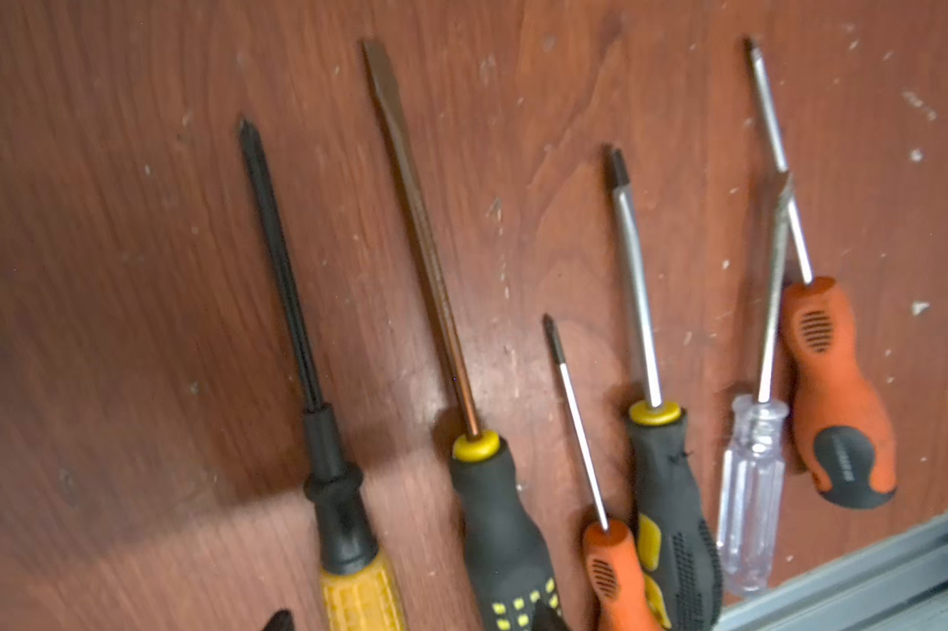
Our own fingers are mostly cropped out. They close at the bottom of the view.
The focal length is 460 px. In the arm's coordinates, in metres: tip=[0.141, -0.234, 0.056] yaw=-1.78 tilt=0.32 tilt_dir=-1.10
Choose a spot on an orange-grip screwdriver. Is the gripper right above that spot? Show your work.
Orange-grip screwdriver: pixel (842, 427)
Going straight down, the gripper lands at: (373, 492)
Error right in the picture ≈ 0.160 m
Error up in the picture ≈ 0.011 m
Picture right, in the arm's axes = (cos(yaw), sin(yaw)) = (cos(-1.78), sin(-1.78)) = (-0.208, -0.978)
Picture up, in the arm's axes = (-sin(yaw), cos(yaw)) = (0.978, -0.208)
Move = error right * picture right + error up * picture up = 0.160 * (-0.208, -0.978) + 0.011 * (0.978, -0.208) = (-0.023, -0.159) m
Target = tip + move = (0.141, -0.234) + (-0.023, -0.159) = (0.118, -0.393) m
Length of the move = sqrt((-0.023)^2 + (-0.159)^2) = 0.161 m
Lined up (within 0.02 m)? 0.161 >= 0.02, so no
